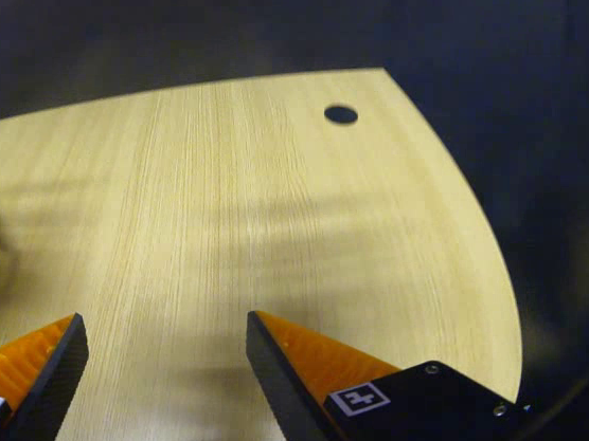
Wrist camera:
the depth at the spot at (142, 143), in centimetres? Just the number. 47
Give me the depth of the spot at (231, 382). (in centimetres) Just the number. 29
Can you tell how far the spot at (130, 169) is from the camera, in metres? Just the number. 0.43
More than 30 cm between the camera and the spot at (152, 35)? yes
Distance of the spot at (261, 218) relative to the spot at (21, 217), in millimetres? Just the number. 343
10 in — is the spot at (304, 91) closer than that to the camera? no
